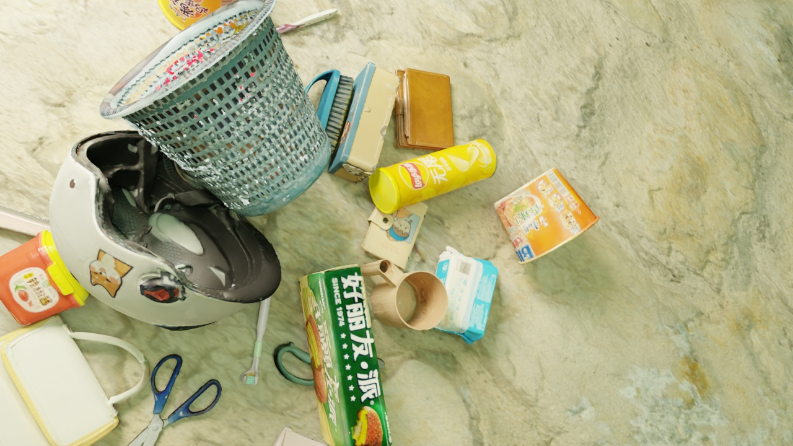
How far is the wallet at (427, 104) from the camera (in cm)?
93.9
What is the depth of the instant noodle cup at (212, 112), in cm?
79.8
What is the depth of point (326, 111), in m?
0.83
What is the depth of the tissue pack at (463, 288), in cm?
90.4
